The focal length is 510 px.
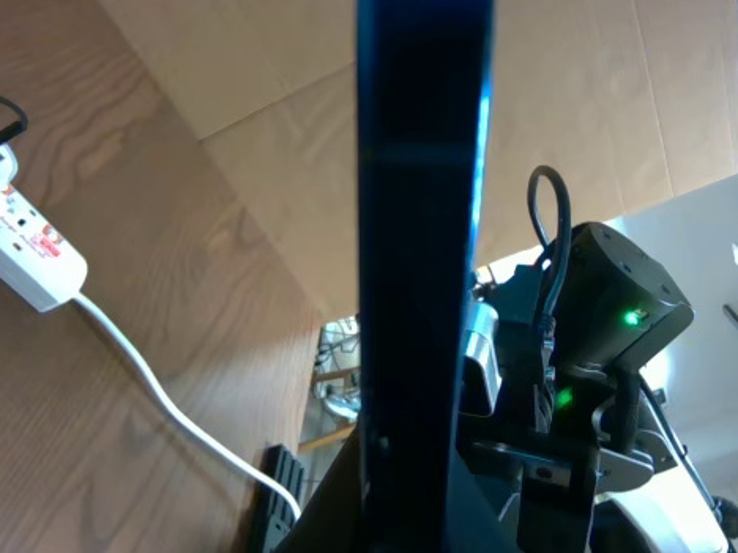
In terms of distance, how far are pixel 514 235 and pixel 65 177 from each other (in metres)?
0.653

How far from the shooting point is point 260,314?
2.643 ft

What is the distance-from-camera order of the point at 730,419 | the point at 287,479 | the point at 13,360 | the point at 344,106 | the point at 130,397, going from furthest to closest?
the point at 730,419 > the point at 344,106 > the point at 287,479 > the point at 130,397 > the point at 13,360

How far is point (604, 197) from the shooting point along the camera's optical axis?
817mm

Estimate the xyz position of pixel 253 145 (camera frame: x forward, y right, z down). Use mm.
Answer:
(830, -183, -209)

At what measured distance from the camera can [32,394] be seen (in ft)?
1.406

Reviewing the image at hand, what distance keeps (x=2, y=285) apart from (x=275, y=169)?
18.61 inches

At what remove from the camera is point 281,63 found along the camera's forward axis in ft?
2.474

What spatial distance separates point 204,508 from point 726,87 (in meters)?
0.871

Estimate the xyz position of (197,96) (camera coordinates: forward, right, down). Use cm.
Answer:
(79.4, -25.8, -27.3)

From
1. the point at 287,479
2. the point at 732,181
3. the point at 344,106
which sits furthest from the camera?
the point at 732,181

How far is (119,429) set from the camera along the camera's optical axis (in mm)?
490

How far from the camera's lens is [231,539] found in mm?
567

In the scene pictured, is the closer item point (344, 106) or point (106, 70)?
point (106, 70)

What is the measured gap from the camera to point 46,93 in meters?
0.570

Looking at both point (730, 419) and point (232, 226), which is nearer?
point (232, 226)

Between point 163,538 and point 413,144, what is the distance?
54.9 centimetres

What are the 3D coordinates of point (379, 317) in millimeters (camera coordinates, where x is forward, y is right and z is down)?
(55, 1, 4)

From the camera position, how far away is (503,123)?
76.0 centimetres

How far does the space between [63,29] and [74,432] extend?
0.481 m

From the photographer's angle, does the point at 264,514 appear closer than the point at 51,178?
No

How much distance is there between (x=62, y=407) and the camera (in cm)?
44.8

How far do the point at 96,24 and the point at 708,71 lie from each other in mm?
841
